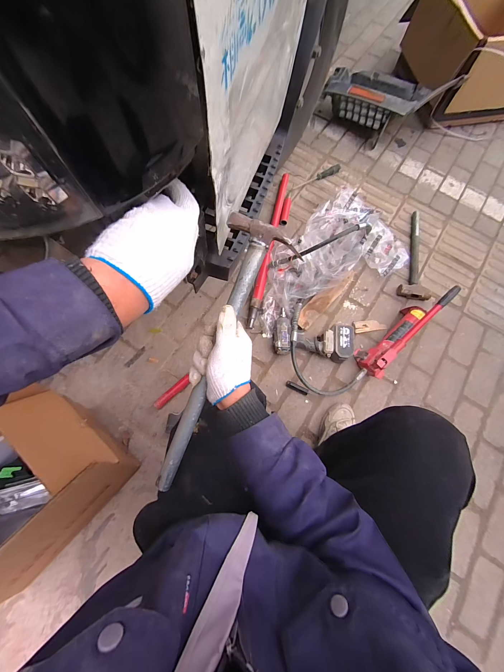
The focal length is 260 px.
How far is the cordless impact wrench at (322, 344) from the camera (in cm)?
88.1
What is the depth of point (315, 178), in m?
1.103
